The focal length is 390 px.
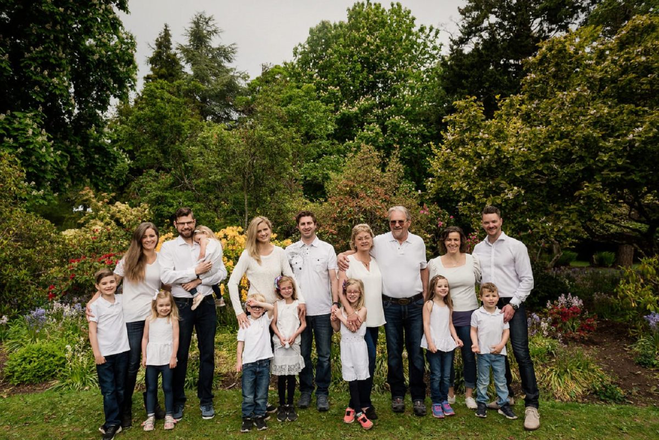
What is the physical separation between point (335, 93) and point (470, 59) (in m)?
7.03

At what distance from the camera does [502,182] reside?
7059 millimetres

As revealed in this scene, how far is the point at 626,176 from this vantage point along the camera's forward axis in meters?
6.49

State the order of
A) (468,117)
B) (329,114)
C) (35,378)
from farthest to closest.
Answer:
(329,114)
(468,117)
(35,378)

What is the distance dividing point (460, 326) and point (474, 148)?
4445mm

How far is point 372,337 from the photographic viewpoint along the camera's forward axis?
13.4 feet

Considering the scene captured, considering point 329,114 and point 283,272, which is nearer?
point 283,272

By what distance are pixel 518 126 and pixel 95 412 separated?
7.92 meters

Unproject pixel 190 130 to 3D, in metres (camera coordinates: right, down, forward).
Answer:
(-5.03, -3.25, 14.18)

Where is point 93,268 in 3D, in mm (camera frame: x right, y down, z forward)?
(-4428, 902, 7363)

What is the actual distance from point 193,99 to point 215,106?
182cm

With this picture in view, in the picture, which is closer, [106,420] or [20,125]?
[106,420]

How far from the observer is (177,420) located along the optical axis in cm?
399

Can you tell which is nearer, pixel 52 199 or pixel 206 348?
pixel 206 348

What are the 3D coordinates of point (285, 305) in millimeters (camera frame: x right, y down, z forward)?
(-451, 872, 4004)

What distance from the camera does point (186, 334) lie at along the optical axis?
13.0 ft

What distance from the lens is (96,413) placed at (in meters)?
4.28

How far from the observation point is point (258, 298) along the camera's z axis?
12.9ft

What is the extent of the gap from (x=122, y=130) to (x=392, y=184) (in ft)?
32.8

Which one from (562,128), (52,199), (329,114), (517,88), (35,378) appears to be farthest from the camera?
(329,114)

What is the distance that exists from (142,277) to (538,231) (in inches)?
247

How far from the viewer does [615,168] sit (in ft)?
21.4

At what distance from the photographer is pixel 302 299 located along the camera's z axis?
4.05m
